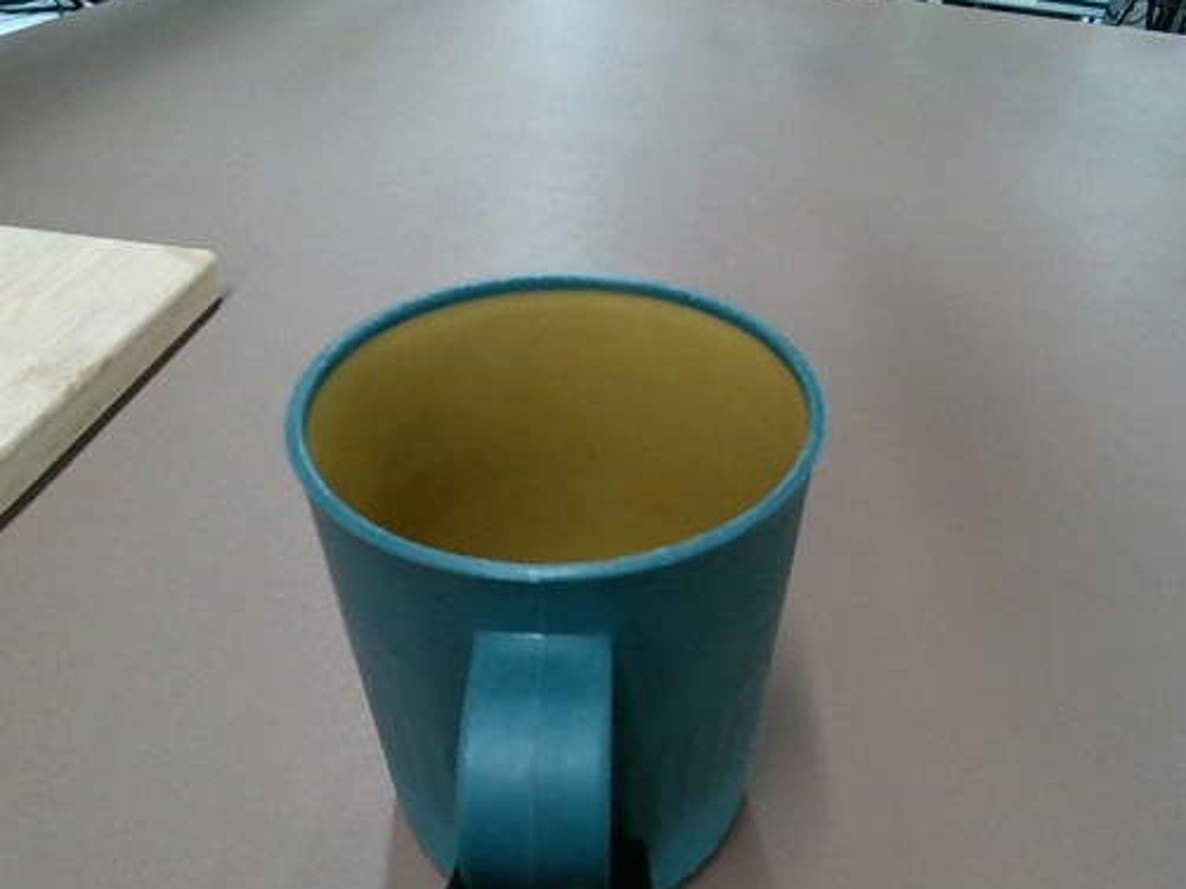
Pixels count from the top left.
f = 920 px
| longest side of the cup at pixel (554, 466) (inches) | 5 |
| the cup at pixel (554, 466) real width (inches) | 3 |
